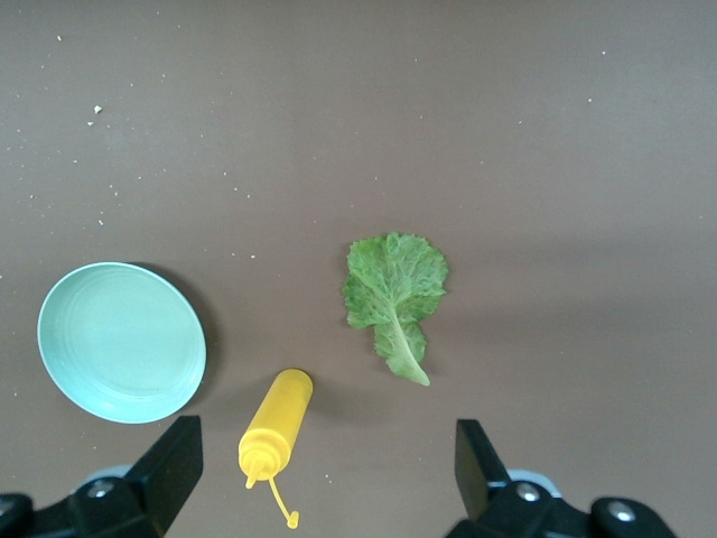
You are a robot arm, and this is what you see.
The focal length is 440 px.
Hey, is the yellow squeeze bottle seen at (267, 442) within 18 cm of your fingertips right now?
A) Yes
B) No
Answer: B
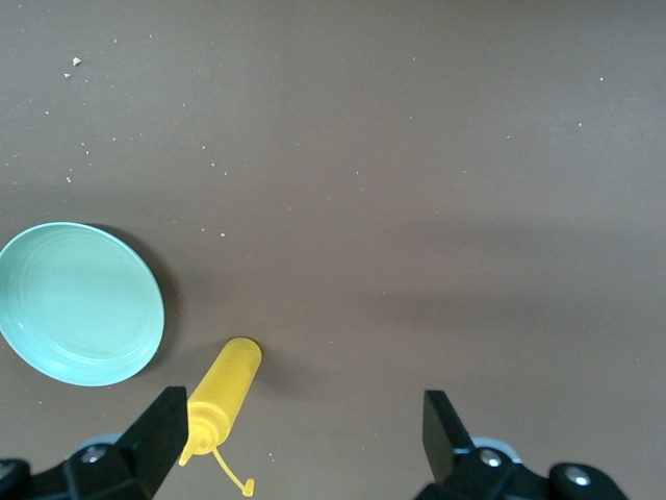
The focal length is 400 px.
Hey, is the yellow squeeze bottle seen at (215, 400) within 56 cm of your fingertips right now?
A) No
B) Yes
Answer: B
